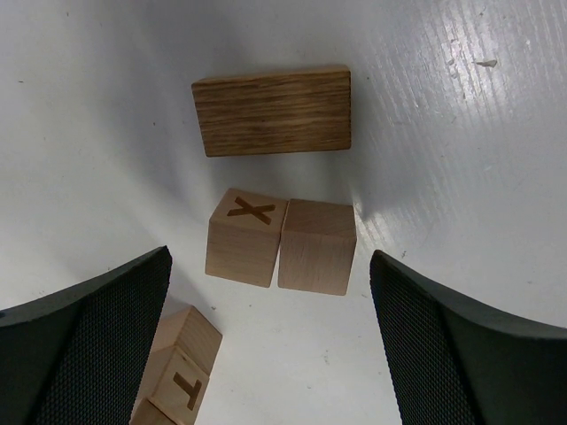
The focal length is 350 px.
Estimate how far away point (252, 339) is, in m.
0.215
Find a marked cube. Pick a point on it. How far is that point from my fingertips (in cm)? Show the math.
Where the fingertips would meet: at (268, 256), depth ≈ 14.9 cm
Marked cube: at (244, 223), depth ≈ 14.2 cm
Ahead = object depth - fingertip depth = 14.2 - 14.9 = -0.7 cm
Right of the fingertips ≈ -0.9 cm
Down from the fingertips ≈ -1.4 cm
Straight-line distance = √(ahead² + right² + down²) = √((-0.7)² + (-0.9)² + (-1.4)²) = 1.8 cm
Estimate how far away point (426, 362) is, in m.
0.090
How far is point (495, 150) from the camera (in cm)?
14.1
